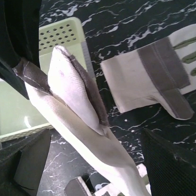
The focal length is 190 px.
Query: Measure the gap from the fingertips to the hanging glove at (74, 101).
Result: 5.3 cm
